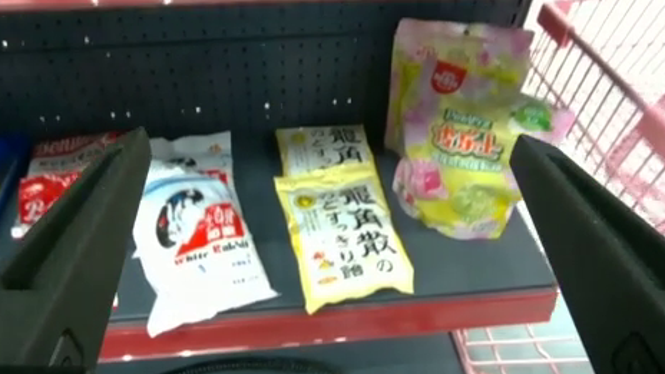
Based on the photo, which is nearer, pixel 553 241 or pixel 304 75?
pixel 553 241

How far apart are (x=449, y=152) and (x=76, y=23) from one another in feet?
1.389

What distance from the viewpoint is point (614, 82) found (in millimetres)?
454

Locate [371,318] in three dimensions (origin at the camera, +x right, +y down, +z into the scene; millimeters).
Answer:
(40, 134, 487)

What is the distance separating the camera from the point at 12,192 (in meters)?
0.544

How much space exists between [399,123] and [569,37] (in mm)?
207

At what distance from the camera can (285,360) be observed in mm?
783

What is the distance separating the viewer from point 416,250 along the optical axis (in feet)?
1.774

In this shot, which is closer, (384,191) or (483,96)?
(483,96)

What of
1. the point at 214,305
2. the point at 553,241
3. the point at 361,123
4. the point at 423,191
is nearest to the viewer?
the point at 553,241

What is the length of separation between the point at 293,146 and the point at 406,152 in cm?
15.0

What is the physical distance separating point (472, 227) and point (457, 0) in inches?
10.18

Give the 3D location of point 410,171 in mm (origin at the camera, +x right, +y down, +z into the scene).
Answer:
(88, -18, 541)

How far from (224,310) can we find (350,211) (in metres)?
0.175

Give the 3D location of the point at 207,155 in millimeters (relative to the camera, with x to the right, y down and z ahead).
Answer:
(-159, -40, 584)

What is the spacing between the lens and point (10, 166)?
552 mm

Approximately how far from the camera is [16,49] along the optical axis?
0.490 metres

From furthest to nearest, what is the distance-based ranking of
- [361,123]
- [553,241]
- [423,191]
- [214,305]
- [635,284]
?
[361,123]
[423,191]
[214,305]
[553,241]
[635,284]

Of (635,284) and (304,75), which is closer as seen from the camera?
(635,284)

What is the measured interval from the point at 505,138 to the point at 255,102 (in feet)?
0.994

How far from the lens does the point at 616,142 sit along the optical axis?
475 millimetres

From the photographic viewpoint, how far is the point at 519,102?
46.8cm

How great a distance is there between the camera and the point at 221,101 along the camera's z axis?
586 millimetres
